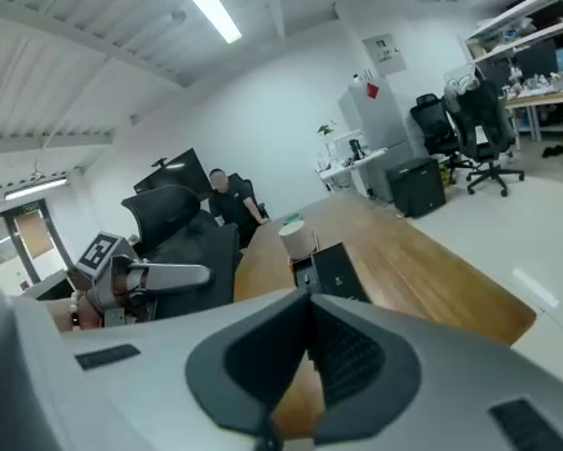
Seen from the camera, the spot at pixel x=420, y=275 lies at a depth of 1.0 ft.
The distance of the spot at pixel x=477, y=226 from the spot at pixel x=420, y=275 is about 4.5 ft.
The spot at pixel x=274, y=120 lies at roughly 7.4 ft from the camera.
